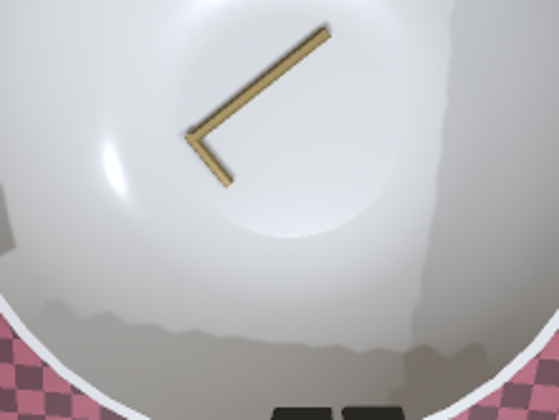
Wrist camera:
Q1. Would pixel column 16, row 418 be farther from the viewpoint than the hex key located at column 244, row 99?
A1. yes

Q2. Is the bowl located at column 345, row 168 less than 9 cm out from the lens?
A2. no

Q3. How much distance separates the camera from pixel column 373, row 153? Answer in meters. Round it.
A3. 0.19 m

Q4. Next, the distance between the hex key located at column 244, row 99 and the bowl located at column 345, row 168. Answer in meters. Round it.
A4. 0.03 m

